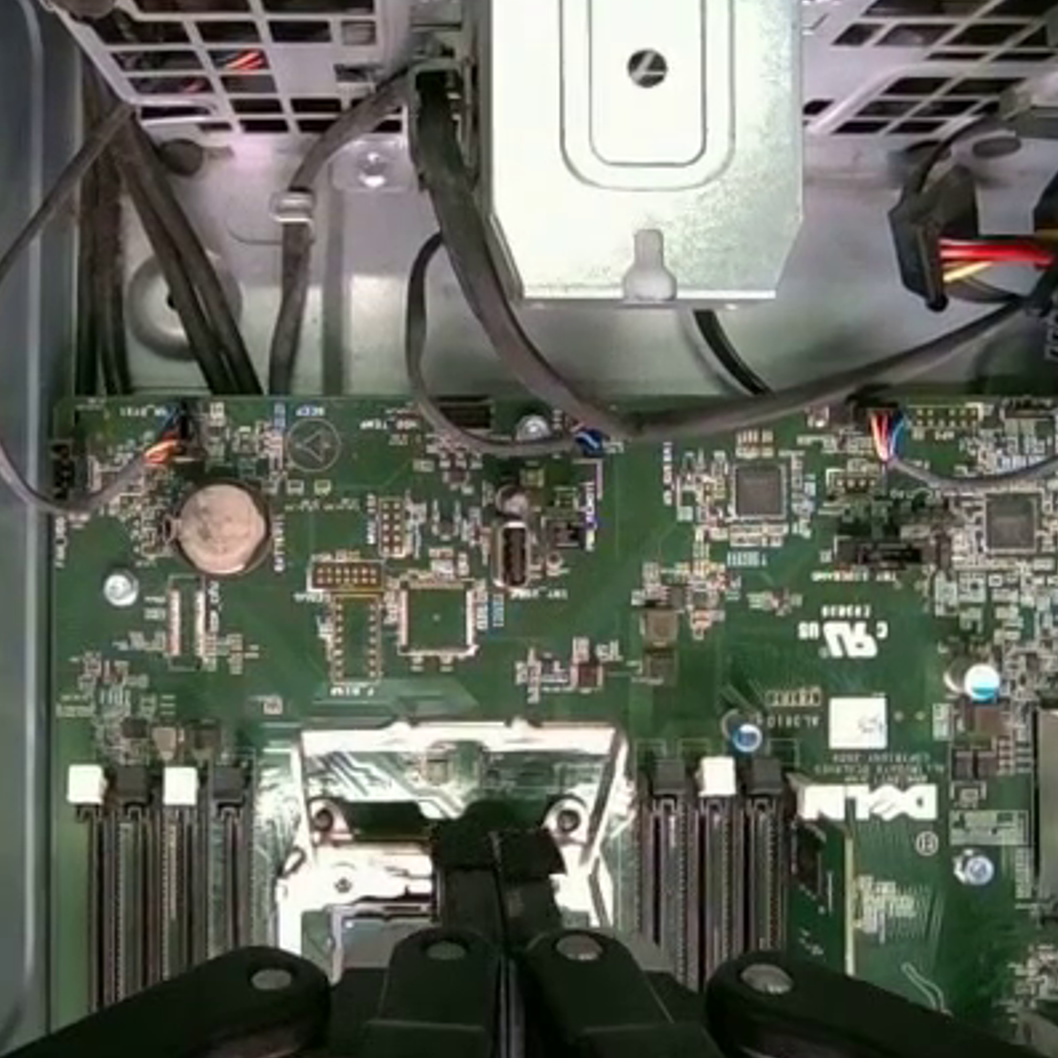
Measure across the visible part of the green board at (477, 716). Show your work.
Real size: about 22.5 cm
Endpoints: (55, 705), (1033, 732)
Size in the image = sqrt((1033 - 55)^2 + (732 - 705)^2) = 978 px
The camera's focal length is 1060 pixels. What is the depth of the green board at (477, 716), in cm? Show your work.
Depth = focal length * real size / size in the image = 1060 * 22.5 / 978 = 24.4 cm
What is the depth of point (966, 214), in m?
0.204
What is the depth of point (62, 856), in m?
0.238
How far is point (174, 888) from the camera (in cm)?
23.7
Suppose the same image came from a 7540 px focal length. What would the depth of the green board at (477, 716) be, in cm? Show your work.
Depth = focal length * real size / size in the image = 7540 * 22.5 / 978 = 173.5 cm
